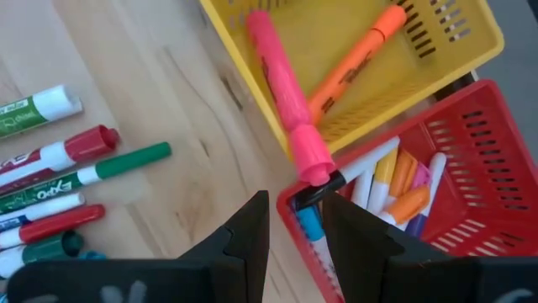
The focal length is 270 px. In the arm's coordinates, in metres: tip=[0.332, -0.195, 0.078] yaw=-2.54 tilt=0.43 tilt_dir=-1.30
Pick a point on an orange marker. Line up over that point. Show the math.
Orange marker: at (357, 61)
Spot straight below the gripper: (280, 190)
Gap right in the picture ≈ 0.061 m
Gap up in the picture ≈ 0.085 m
Picture right, in the arm's axes = (cos(yaw), sin(yaw)) = (cos(-2.54), sin(-2.54)) = (-0.824, -0.566)
Picture up, in the arm's axes = (-sin(yaw), cos(yaw)) = (0.566, -0.824)
Move = gap right × picture right + gap up × picture up = 0.061 × (-0.824, -0.566) + 0.085 × (0.566, -0.824) = (-0.002, -0.105) m
Goal = tip + move = (0.332, -0.195) + (-0.002, -0.105) = (0.330, -0.300) m
Length of the move = √((-0.002)² + (-0.105)²) = 0.105 m
Lined up before the move (within 0.02 m)? 0.105 ≥ 0.02, so no
